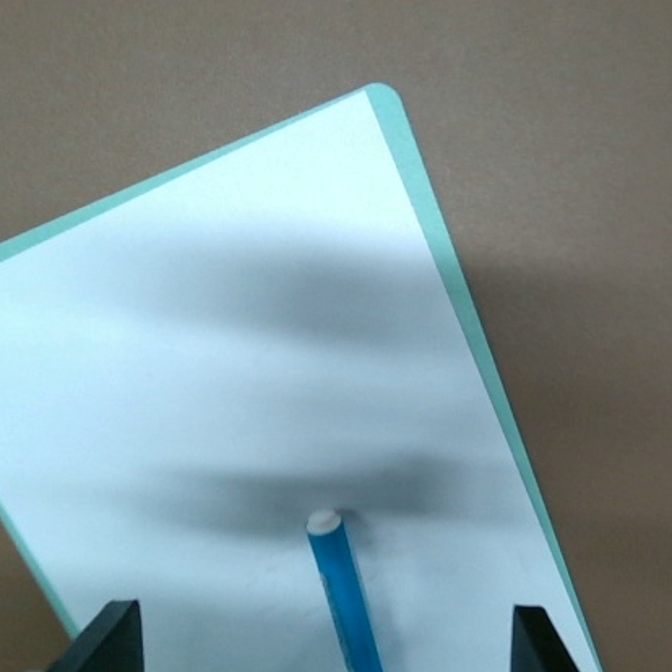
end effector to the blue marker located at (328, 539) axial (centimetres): 9.8
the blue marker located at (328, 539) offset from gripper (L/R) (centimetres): left by 0.7
